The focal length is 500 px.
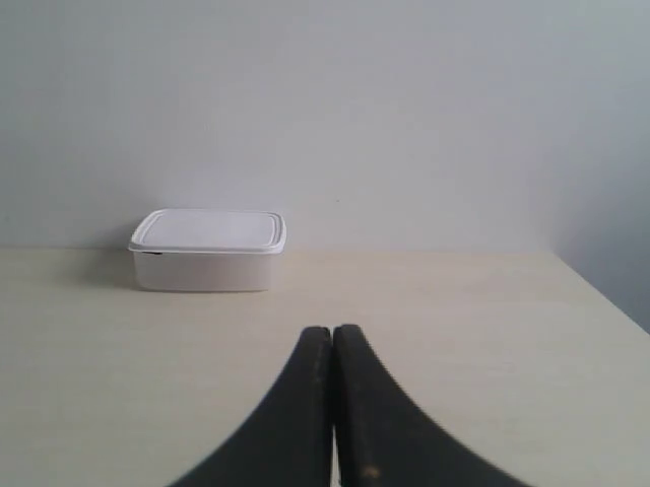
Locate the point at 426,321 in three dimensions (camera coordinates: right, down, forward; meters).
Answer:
(0.118, 0.111, 0.577)

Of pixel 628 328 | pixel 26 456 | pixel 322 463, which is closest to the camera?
pixel 322 463

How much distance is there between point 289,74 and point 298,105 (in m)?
0.040

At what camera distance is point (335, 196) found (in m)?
0.717

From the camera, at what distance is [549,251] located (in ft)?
2.536

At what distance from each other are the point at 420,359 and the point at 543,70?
0.412 metres

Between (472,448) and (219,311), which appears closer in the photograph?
(472,448)

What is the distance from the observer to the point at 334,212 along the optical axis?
0.728 metres

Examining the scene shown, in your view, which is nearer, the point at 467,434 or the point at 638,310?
the point at 467,434

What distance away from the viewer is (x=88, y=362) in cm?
48.6

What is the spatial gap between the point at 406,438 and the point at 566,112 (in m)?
0.709

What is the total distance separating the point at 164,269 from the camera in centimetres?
60.7

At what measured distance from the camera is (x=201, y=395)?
1.479 feet

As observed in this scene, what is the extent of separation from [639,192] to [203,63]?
63.8 cm

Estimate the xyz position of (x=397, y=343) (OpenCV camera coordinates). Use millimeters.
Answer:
(79, 126, 534)

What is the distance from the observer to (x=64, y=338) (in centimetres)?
52.0

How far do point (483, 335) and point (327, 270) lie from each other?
229mm

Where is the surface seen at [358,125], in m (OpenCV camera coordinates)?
(0.046, -0.135, 0.674)

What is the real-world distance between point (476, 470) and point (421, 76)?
0.638m

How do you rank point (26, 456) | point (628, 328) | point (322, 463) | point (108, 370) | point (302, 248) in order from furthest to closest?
1. point (302, 248)
2. point (628, 328)
3. point (108, 370)
4. point (26, 456)
5. point (322, 463)

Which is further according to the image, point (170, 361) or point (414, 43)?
point (414, 43)

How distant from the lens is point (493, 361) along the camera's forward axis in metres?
0.510

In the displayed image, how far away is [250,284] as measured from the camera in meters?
0.625
